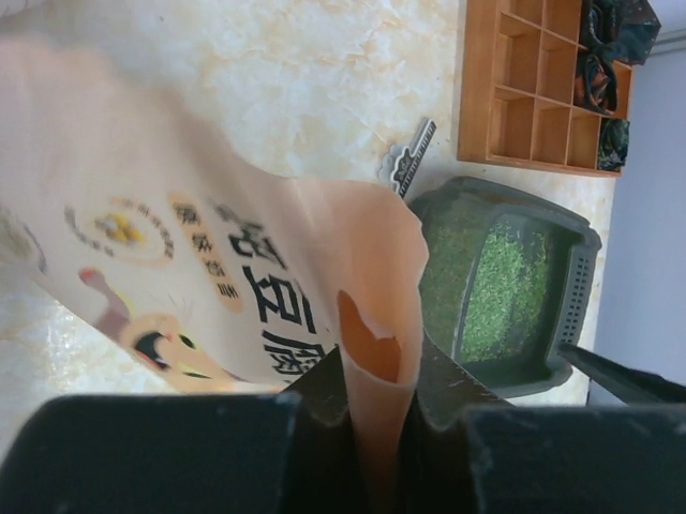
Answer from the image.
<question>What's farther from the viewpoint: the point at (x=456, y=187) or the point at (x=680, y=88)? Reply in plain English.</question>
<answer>The point at (x=680, y=88) lies farther out.</answer>
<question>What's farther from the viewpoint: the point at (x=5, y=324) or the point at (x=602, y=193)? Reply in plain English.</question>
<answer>The point at (x=602, y=193) lies farther out.</answer>
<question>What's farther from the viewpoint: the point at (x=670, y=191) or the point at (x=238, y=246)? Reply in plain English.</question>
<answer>The point at (x=670, y=191) lies farther out.</answer>
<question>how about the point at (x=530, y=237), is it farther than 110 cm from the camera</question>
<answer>no</answer>
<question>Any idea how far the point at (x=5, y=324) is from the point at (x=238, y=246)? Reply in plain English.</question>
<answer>Straight line: 30.0 cm.</answer>
